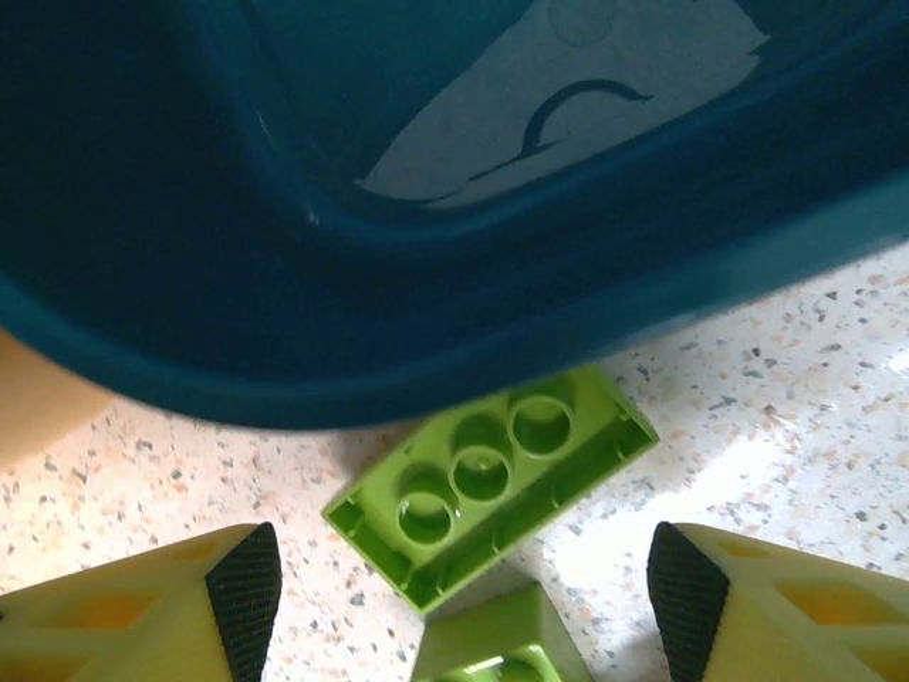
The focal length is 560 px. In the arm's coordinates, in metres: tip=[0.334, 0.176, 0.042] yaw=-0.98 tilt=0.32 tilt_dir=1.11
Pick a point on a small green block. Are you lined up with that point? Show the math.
Small green block: at (497, 465)
Going straight down, the gripper lands at: (480, 498)
Offset right in the picture ~ 0.003 m
Offset up in the picture ~ 0.006 m
Picture right, in the arm's axes = (cos(yaw), sin(yaw)) = (cos(-0.98), sin(-0.98)) = (0.557, -0.830)
Picture up, in the arm's axes = (-sin(yaw), cos(yaw)) = (0.830, 0.557)
Move = offset right * picture right + offset up * picture up = 0.003 * (0.557, -0.830) + 0.006 * (0.830, 0.557) = (0.007, 0.001) m
Target = tip + move = (0.334, 0.176) + (0.007, 0.001) = (0.341, 0.177) m
Length of the move = sqrt(0.007**2 + 0.001**2) = 0.007 m
Lined up (within 0.02 m)? 0.007 < 0.02, so yes
